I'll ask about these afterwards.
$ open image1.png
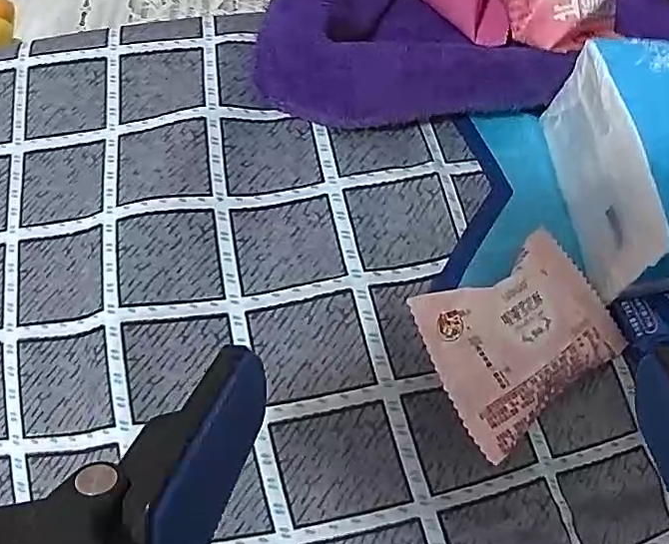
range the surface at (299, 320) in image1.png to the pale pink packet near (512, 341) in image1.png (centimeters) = 7
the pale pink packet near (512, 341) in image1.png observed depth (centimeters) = 18
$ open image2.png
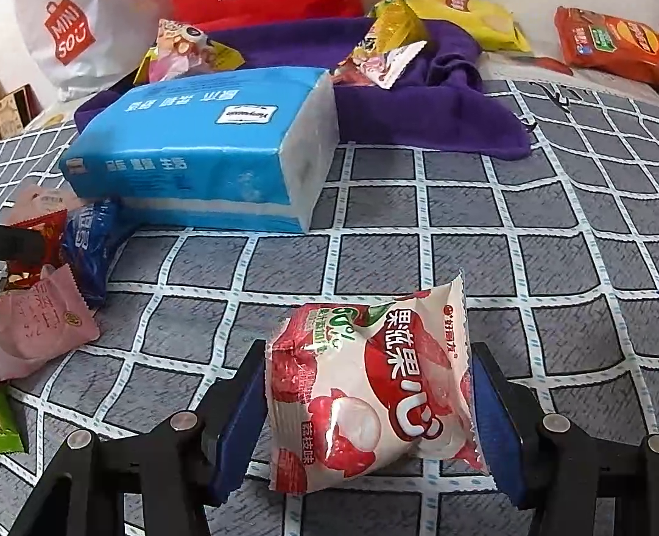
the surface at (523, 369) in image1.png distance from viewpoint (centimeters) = 18
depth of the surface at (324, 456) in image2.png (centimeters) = 9
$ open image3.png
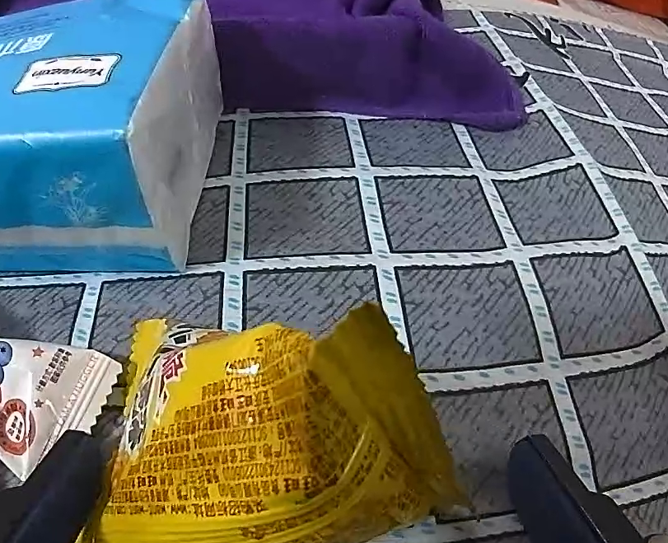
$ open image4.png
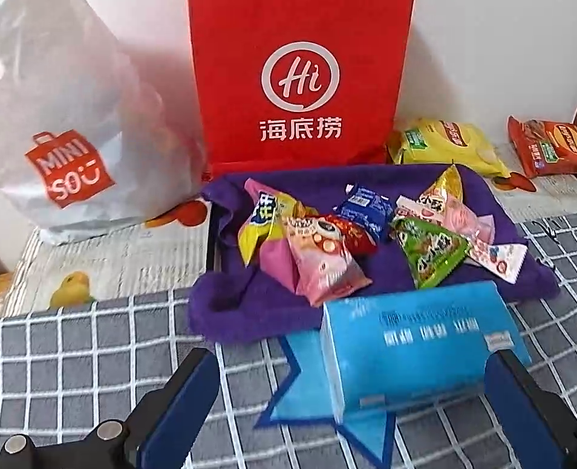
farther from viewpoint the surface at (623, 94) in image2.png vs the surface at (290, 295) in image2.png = surface at (623, 94) in image2.png
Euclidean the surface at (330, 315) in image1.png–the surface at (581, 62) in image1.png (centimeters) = 13
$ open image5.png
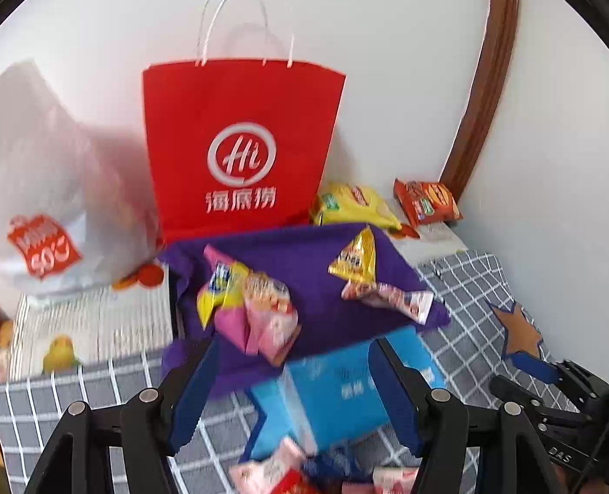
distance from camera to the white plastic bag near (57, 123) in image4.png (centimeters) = 31
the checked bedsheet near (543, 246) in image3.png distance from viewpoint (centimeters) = 15
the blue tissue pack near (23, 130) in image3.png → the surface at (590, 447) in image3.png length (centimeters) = 16
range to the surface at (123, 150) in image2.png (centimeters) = 16
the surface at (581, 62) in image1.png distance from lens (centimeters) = 20
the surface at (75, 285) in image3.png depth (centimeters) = 14
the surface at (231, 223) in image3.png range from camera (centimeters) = 15
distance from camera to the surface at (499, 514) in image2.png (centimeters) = 9
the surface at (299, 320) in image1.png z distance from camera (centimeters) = 20
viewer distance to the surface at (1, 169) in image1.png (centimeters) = 22
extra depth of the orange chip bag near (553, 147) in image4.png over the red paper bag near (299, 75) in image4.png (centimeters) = 13
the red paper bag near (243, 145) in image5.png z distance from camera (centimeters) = 30
